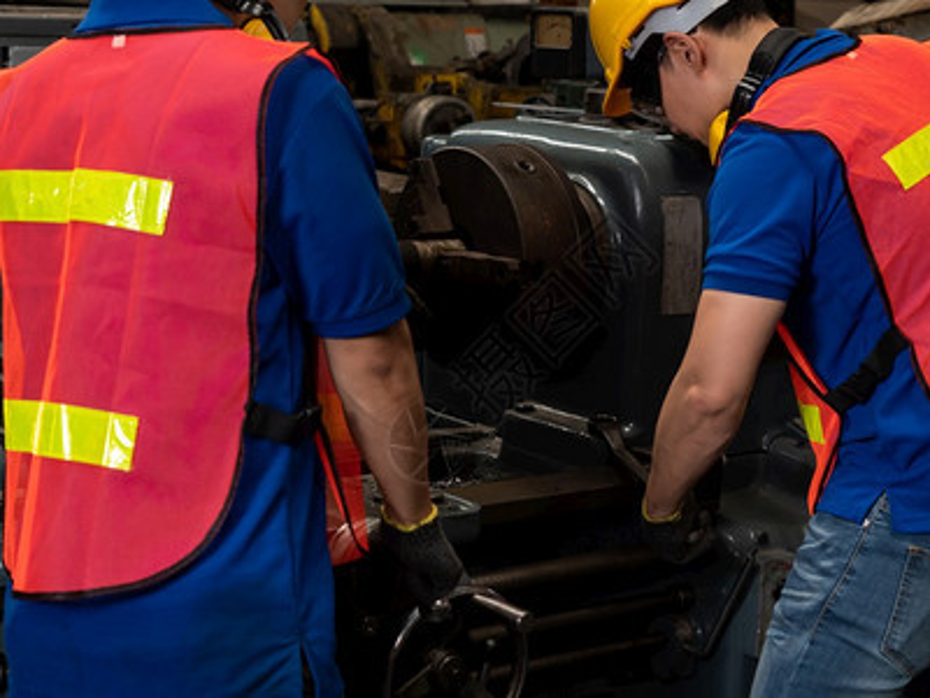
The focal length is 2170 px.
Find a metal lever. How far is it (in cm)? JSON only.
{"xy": [619, 445], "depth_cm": 334.7}
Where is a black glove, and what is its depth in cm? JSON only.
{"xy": [424, 559], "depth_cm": 273.8}
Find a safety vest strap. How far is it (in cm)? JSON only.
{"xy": [868, 373], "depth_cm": 274.8}
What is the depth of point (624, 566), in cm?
326.4
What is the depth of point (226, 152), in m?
2.44
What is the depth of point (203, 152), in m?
2.44
